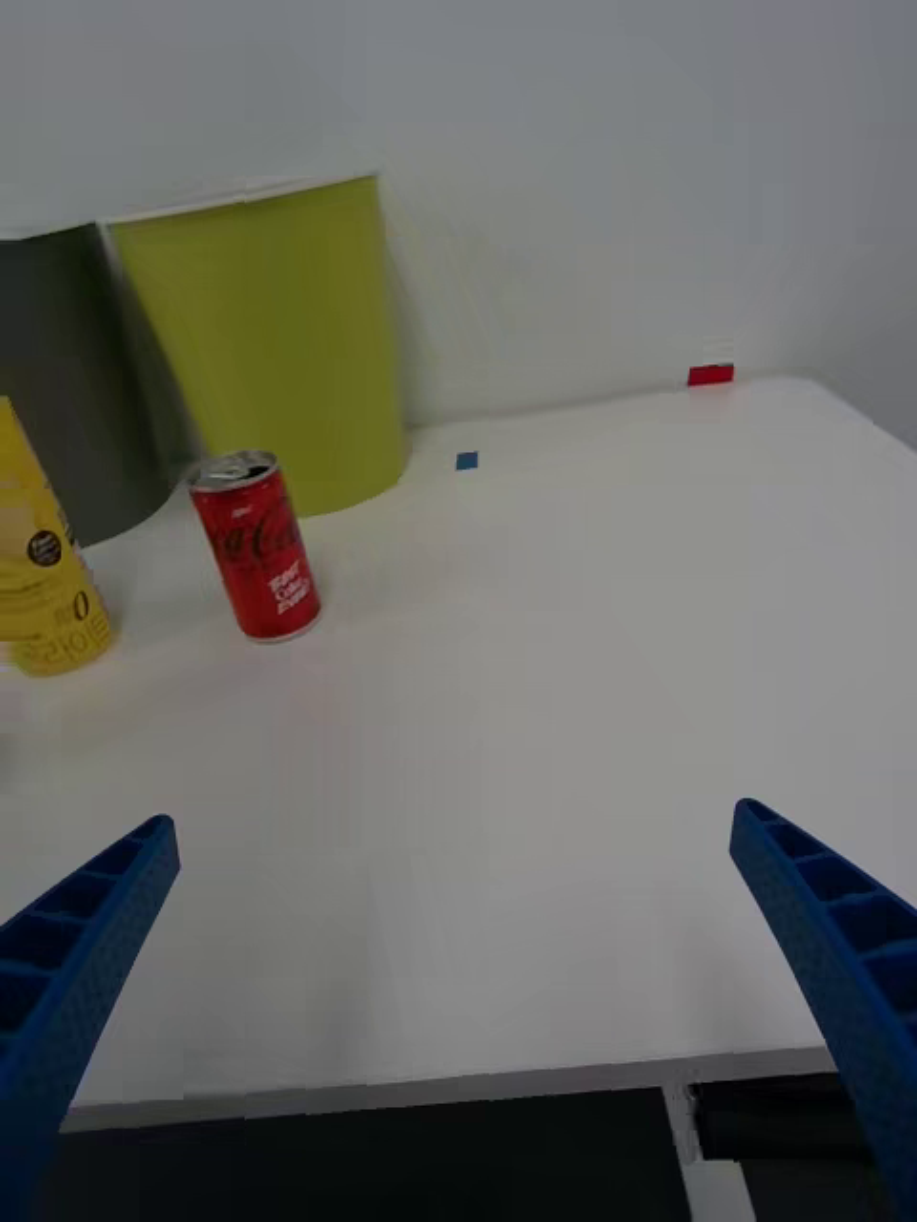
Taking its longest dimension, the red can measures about 0.113 metres.
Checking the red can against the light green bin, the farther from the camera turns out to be the light green bin.
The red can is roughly 0.050 metres across.
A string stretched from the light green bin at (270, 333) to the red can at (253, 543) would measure 0.183 metres.
